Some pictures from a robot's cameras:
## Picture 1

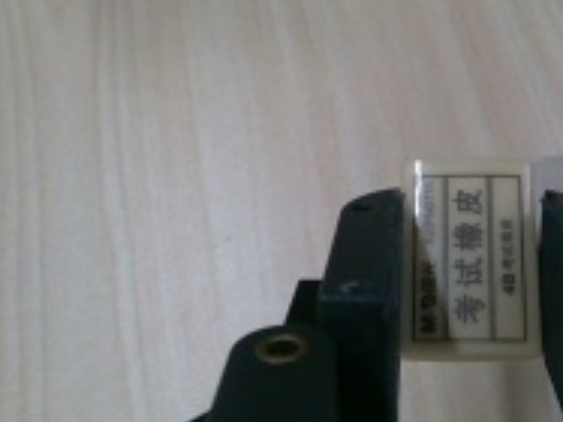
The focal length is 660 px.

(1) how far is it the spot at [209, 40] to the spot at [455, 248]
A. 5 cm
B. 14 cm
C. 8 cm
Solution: B. 14 cm
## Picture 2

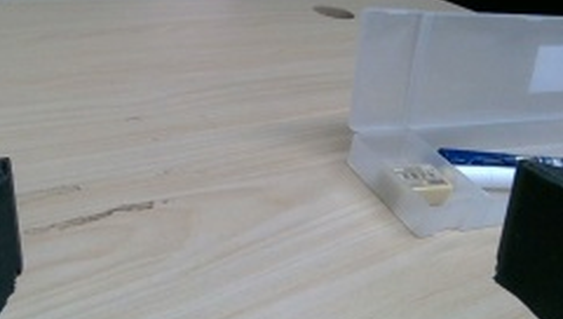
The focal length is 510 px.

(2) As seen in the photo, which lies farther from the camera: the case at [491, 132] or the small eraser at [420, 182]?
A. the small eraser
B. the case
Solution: B. the case
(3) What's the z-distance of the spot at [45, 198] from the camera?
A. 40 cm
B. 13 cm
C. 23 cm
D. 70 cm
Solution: C. 23 cm
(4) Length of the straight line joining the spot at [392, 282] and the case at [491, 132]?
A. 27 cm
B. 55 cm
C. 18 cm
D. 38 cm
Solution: C. 18 cm
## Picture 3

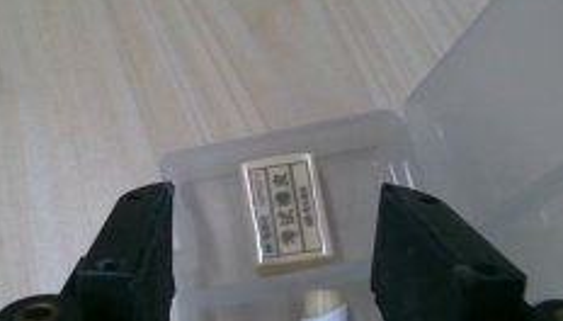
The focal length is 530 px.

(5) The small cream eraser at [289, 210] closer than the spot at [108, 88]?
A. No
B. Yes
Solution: B. Yes
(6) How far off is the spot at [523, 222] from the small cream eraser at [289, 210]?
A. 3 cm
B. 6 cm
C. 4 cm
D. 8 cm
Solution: B. 6 cm
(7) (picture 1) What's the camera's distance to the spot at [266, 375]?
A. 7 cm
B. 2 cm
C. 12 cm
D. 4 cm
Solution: A. 7 cm
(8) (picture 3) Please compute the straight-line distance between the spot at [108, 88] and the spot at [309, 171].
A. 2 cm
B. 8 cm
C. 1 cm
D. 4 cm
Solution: B. 8 cm
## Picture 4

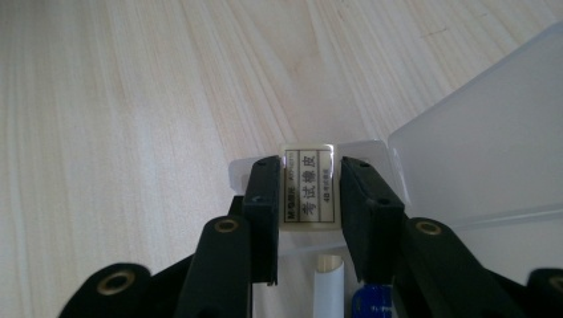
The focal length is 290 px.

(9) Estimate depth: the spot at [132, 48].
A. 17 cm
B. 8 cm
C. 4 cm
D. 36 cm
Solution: A. 17 cm
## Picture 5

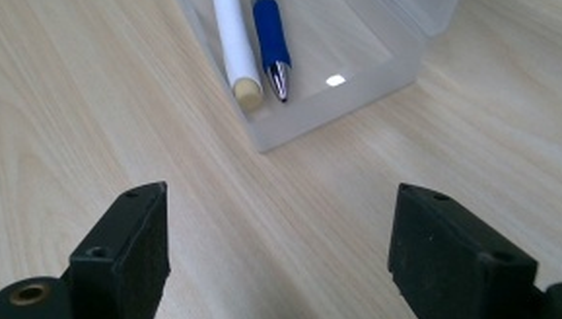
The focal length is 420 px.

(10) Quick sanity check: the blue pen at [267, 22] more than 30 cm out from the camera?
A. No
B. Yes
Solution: A. No
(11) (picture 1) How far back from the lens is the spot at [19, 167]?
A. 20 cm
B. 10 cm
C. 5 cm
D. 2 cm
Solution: A. 20 cm
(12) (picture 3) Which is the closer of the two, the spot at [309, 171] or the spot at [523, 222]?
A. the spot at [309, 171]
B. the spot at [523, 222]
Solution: B. the spot at [523, 222]
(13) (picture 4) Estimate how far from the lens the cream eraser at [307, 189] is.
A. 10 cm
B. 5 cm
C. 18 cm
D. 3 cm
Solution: A. 10 cm
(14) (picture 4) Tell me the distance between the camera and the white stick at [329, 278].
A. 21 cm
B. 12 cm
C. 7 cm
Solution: B. 12 cm
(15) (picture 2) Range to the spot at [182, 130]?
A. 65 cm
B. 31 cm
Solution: B. 31 cm
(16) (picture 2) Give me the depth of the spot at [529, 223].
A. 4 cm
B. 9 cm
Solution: B. 9 cm
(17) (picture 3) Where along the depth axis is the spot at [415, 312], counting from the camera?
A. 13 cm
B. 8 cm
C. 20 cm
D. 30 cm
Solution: B. 8 cm
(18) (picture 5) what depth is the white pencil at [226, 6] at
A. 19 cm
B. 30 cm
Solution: A. 19 cm
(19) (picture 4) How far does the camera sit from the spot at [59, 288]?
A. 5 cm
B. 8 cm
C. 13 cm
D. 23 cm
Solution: C. 13 cm
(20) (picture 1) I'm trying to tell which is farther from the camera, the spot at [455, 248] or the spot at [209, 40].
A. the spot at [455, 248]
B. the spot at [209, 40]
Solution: B. the spot at [209, 40]
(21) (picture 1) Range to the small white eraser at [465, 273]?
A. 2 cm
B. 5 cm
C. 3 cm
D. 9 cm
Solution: D. 9 cm
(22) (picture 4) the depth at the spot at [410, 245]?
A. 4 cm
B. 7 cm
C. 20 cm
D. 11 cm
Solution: B. 7 cm
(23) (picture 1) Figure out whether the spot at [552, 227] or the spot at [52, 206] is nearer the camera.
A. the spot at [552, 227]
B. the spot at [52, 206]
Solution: A. the spot at [552, 227]
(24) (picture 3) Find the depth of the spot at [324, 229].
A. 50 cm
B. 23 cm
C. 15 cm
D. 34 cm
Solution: C. 15 cm
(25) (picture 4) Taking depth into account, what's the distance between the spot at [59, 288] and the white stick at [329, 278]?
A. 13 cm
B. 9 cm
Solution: A. 13 cm
